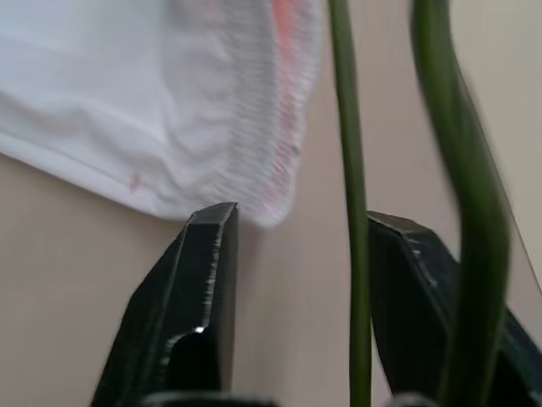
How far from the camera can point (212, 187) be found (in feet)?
0.467

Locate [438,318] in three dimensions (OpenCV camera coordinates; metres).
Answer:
(0.024, 0.017, 0.064)

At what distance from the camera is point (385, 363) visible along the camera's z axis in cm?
8.1

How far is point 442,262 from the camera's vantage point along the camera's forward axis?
0.071 m

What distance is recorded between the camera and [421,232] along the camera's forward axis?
0.257 feet

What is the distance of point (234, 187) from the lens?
0.452 feet

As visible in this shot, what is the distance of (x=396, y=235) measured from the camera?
77 mm

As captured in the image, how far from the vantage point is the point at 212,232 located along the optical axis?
0.247ft

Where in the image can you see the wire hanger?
[344,149]

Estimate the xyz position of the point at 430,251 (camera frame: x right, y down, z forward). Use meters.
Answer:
(0.026, 0.008, 0.073)

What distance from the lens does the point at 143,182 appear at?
16.0 centimetres
